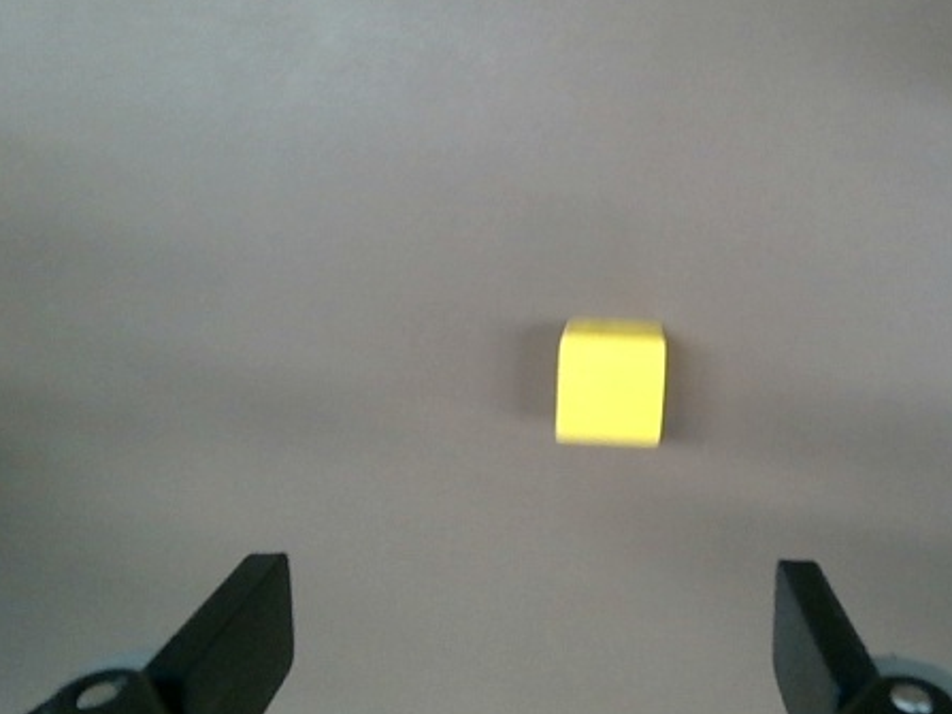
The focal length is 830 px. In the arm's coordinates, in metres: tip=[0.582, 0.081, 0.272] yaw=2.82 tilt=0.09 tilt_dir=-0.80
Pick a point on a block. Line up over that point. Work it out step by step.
Block: at (612, 382)
Going straight down, the gripper lands at: (604, 370)
Offset right in the picture ≈ 0.003 m
Offset up in the picture ≈ -0.006 m
Picture right, in the arm's axes = (cos(yaw), sin(yaw)) = (cos(2.82), sin(2.82)) = (-0.949, 0.316)
Picture up, in the arm's axes = (-sin(yaw), cos(yaw)) = (-0.316, -0.949)
Move = offset right · picture right + offset up · picture up = 0.003 · (-0.949, 0.316) + (-0.006) · (-0.316, -0.949) = (-0.001, 0.007) m
New position = tip + move = (0.582, 0.081) + (-0.001, 0.007) = (0.581, 0.088) m
Distance to move = √((-0.001)² + 0.007²) = 0.007 m
Lined up to begin with (within 0.02 m)? 0.007 < 0.02, so yes
